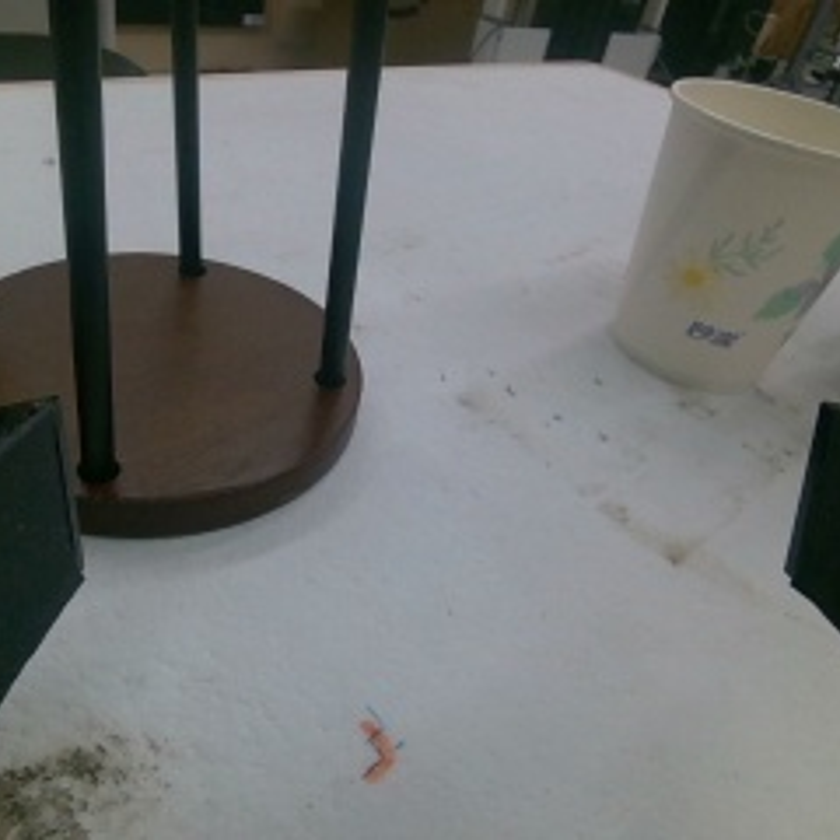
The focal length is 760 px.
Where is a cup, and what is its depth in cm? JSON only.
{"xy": [782, 169], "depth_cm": 19.8}
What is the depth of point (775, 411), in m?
0.245
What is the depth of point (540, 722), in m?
0.140
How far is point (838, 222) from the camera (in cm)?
20.5
